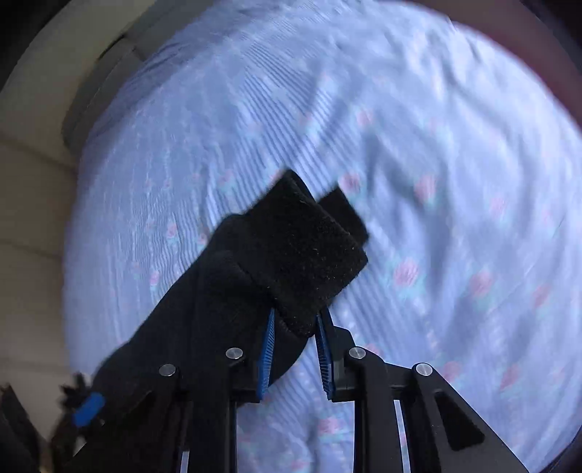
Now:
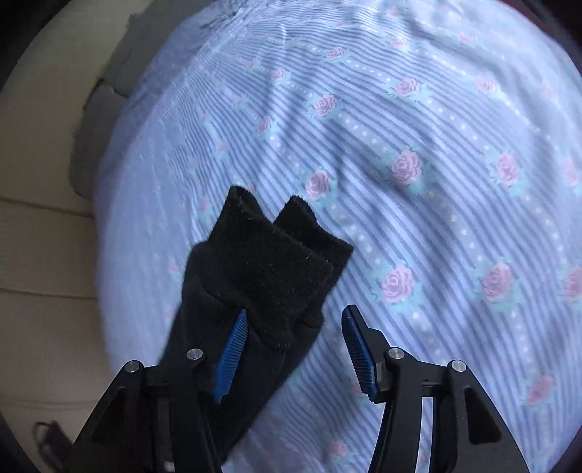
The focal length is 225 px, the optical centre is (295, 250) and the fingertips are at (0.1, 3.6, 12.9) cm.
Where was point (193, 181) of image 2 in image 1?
[215, 153]
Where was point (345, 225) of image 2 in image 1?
[368, 221]
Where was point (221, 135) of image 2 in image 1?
[254, 118]
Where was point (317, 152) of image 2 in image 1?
[352, 156]
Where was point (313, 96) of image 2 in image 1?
[355, 108]
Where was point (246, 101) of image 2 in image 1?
[286, 94]
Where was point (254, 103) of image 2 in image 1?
[296, 98]
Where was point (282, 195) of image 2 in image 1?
[317, 186]
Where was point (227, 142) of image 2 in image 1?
[262, 125]
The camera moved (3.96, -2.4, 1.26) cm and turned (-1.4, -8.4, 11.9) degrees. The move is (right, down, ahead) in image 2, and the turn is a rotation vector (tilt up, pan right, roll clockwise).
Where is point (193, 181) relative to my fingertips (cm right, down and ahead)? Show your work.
Same point in image 1: (215, 153)
Lens distortion: large, but it has little effect on this depth
With the camera's turn undone = (215, 153) rotated by (1.4, 8.4, -11.9) degrees = (232, 166)
Shift in x = 232 − 193 = 39 px
Pixels from centre = 232 − 295 = -63 px
Depth = (focal length × move right − pixels from centre × move ahead) ÷ shift = (225 × 3.96 − (-63) × 1.26) ÷ 39 = (891 − (-79.38)) ÷ 39 = 970.38 ÷ 39 = 24.9 cm
Right of the camera ≈ -12.6 cm
Down from the camera ≈ -8.5 cm
From the fingertips = (right, down, depth) − fingertips = (-12.6, -8.5, 24.9) − (0.1, 3.6, 12.9) = (-12.7, -12.1, 12.0) cm
Is that point where the fingertips would close? no
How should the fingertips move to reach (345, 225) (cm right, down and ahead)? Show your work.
Same point in image 1: (368, 221)
Lens distortion: small
With the camera's turn undone = (368, 221) rotated by (1.4, 8.4, -11.9) degrees = (398, 195)
Shift in x = 398 − 345 = 53 px
Pixels from centre = 398 − 295 = 103 px
Depth = (focal length × move right − pixels from centre × move ahead) ÷ shift = (225 × 3.96 − 103 × 1.26) ÷ 53 = (891 − 129.78) ÷ 53 = 761.22 ÷ 53 = 14.4 cm
Right of the camera = (x − centre x) × depth ÷ focal length = (345 − 295) × 14.4 ÷ 225 = 3.2 cm
Down from the camera = (y − centre y) × depth ÷ focal length = (225 − 250) × 14.4 ÷ 225 = -1.6 cm
From the fingertips = (right, down, depth) − fingertips = (3.2, -1.6, 14.4) − (0.1, 3.6, 12.9) = (3.1, -5.2, 1.5) cm
Is that point where the fingertips would close? no
